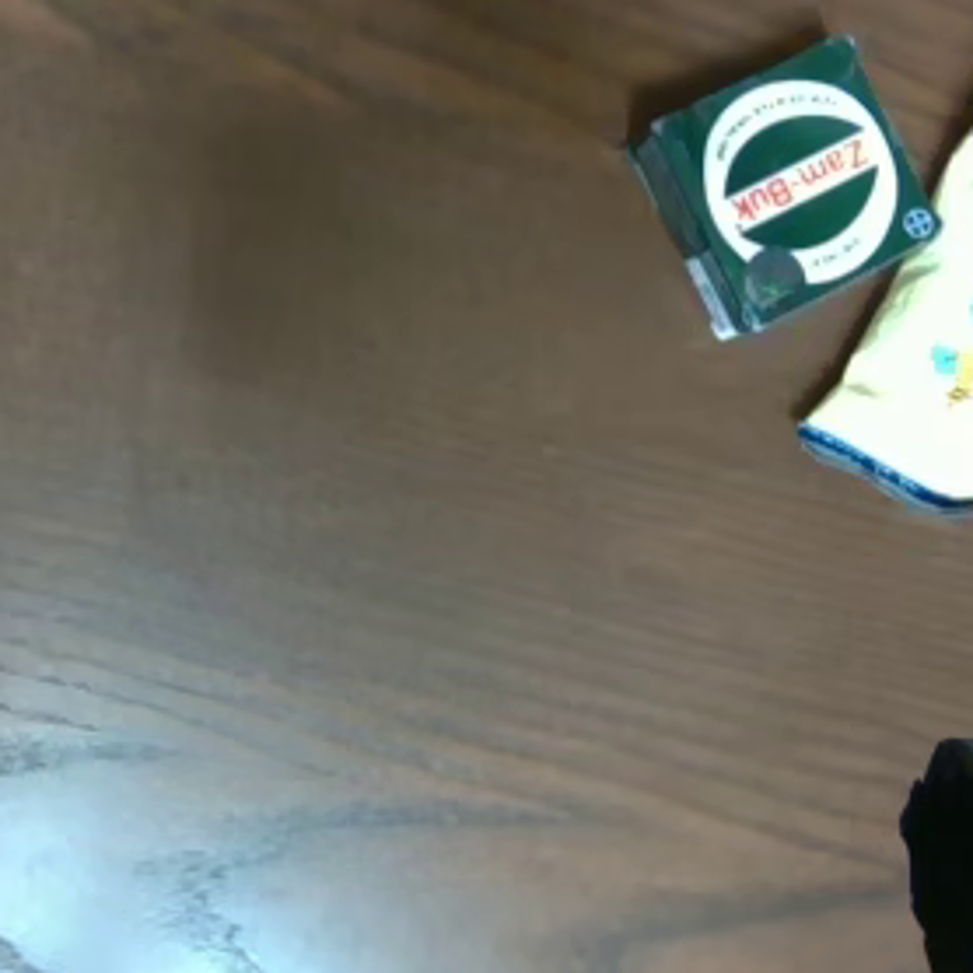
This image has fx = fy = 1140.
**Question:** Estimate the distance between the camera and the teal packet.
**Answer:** Estimated at 30.4cm.

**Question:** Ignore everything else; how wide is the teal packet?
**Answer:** Approximately 6.6cm.

